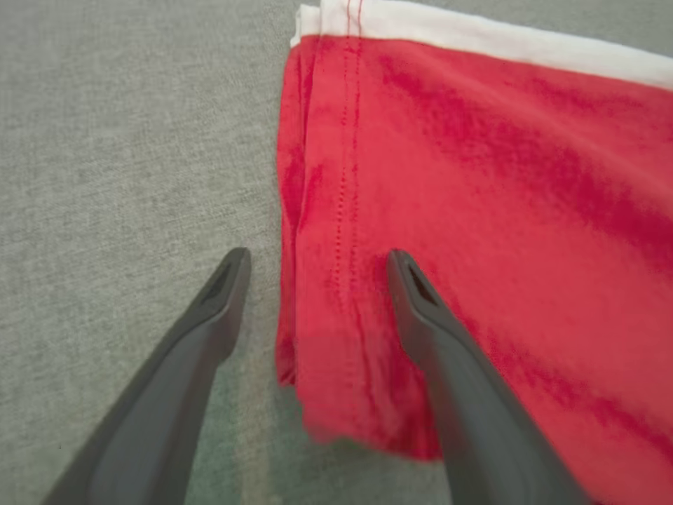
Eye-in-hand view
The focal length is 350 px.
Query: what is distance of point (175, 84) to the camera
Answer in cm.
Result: 12.9 cm
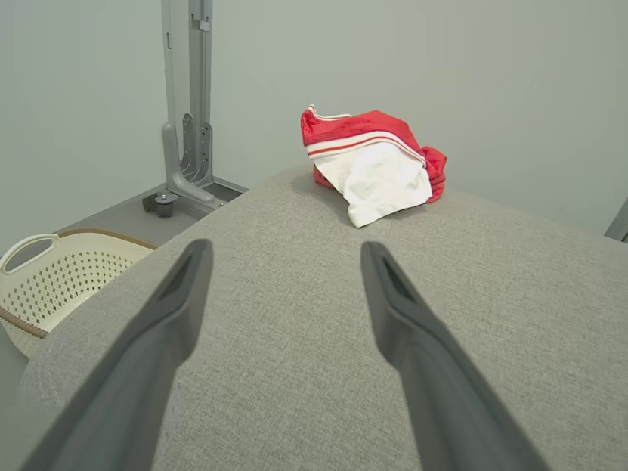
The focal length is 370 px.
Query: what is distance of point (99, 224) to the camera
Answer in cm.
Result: 85.2 cm
